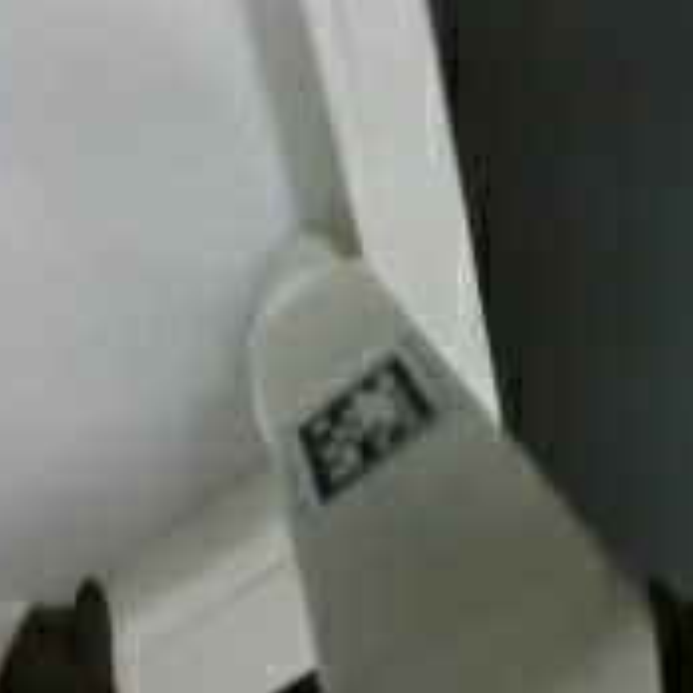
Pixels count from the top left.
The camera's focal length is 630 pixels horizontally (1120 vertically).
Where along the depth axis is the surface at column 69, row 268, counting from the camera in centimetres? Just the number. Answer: 18.2
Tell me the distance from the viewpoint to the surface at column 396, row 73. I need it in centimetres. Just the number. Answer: 15.7
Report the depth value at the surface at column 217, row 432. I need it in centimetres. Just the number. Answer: 19.6
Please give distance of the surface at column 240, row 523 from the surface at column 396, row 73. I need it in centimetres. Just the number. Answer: 8.8
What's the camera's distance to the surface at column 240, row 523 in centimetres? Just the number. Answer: 18.9
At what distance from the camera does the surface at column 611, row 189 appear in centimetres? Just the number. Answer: 19.8
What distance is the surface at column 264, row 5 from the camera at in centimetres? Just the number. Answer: 17.6
